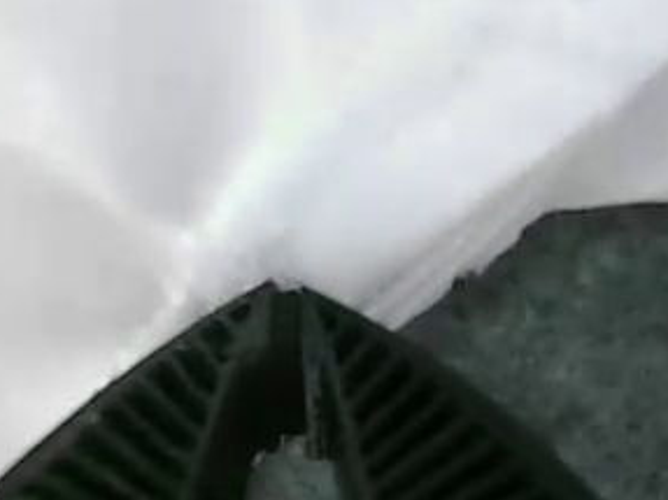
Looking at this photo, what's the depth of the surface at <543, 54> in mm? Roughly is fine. 113mm.
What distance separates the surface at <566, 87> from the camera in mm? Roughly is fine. 114mm.
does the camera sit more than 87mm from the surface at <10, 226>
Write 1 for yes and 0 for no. 1
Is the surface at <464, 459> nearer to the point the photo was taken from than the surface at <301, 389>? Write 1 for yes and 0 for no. 1
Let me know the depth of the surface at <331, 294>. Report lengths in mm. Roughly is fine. 124mm.
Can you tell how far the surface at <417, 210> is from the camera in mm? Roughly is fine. 120mm.
